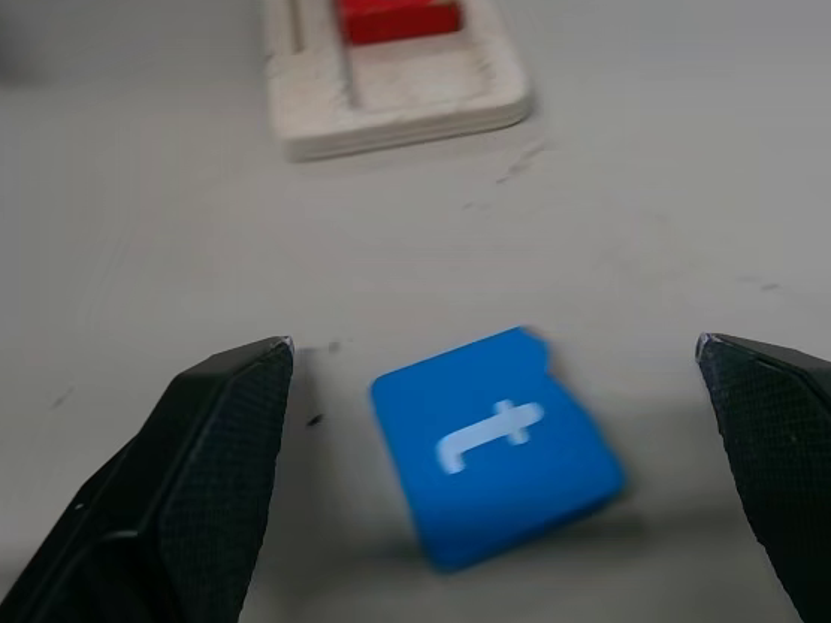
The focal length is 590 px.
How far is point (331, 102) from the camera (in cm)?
13.2
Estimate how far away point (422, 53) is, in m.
0.146
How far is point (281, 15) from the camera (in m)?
0.150
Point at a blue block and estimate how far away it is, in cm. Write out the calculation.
Pixel: (499, 454)
Edge pixels: (455, 350), (534, 535)
Size in pixels = sqrt((534 - 455)^2 + (535 - 350)^2) = 201 px
Physical size ≈ 3.0 cm
Distance from the camera = focal length * physical size / size in pixels = 590 * 3.0 / 201 = 8.8 cm
